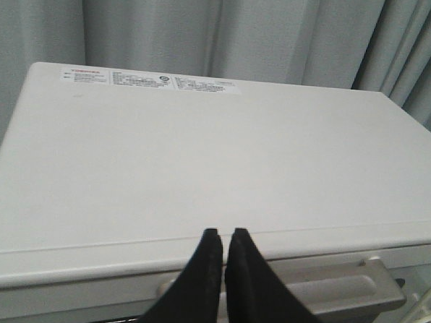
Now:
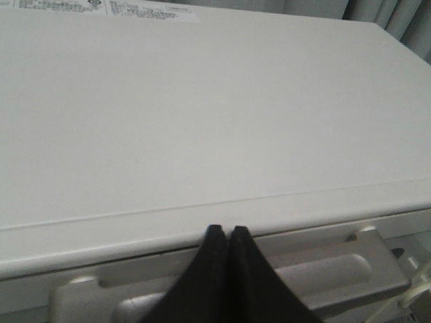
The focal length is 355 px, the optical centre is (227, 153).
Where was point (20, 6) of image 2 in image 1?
[114, 83]
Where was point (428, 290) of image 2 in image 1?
[430, 322]
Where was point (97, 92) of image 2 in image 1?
[176, 150]
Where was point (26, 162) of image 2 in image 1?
[141, 199]
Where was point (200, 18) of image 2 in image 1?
[241, 90]
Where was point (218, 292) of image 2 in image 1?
on the gripper
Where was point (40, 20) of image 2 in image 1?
[129, 94]
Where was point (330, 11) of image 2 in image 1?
[342, 77]
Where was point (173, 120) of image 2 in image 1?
[230, 171]
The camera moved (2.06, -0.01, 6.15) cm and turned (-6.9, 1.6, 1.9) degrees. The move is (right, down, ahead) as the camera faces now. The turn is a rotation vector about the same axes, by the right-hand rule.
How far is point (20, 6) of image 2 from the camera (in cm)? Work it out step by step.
Match in image 1: (114, 83)
Lens distortion: small
Corrected for the turn = (114, 83) rotated by (6.9, -1.6, -1.9) degrees = (96, 41)
Parallax in x = 96 − 20 = 76 px
Pixels from centre = 96 − 227 = -131 px
Depth = (focal length × move right − pixels from centre × move ahead) ÷ parallax = (355 × 2.06 − (-131) × 6.15) ÷ 76 = (731.3 − (-805.65)) ÷ 76 = 1536.95 ÷ 76 = 20.2 cm
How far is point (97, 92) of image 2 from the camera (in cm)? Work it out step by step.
Match in image 1: (176, 150)
Lens distortion: small
Corrected for the turn = (176, 150) rotated by (6.9, -1.6, -1.9) degrees = (165, 109)
Parallax in x = 165 − 97 = 68 px
Pixels from centre = 165 − 227 = -62 px
Depth = (focal length × move right − pixels from centre × move ahead) ÷ parallax = (355 × 2.06 − (-62) × 6.15) ÷ 68 = (731.3 − (-381.3)) ÷ 68 = 1112.6 ÷ 68 = 16.4 cm
